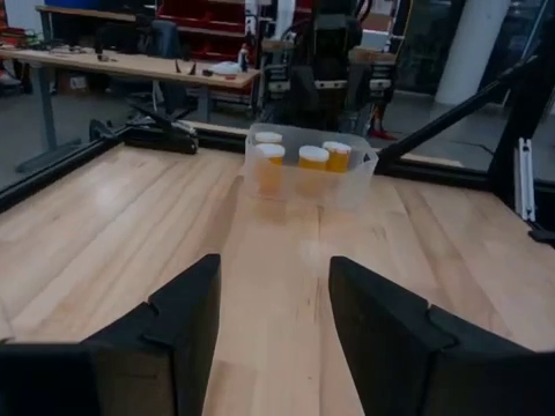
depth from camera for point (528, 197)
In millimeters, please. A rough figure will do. 659 millimeters.
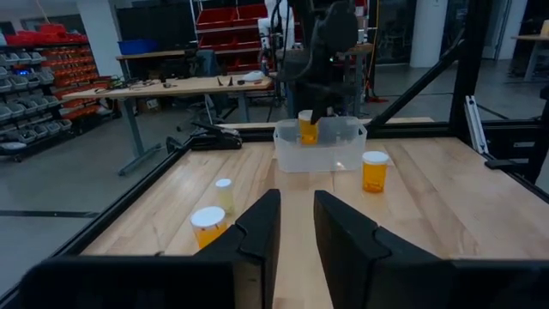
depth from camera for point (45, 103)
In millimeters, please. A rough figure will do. 3541 millimeters.
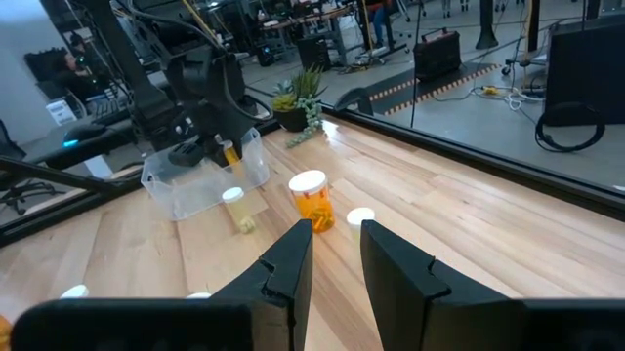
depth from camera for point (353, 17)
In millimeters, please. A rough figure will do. 4157 millimeters.
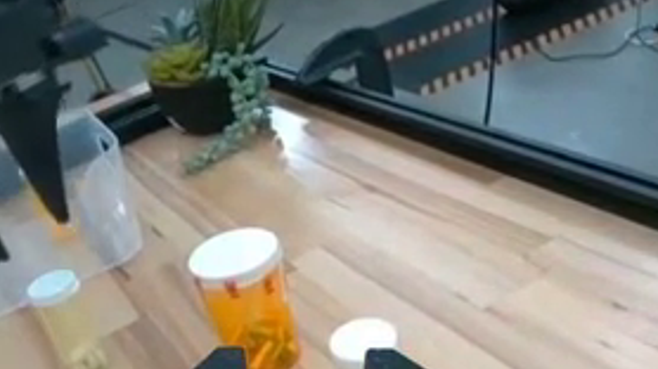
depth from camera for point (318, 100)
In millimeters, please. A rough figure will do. 737 millimeters.
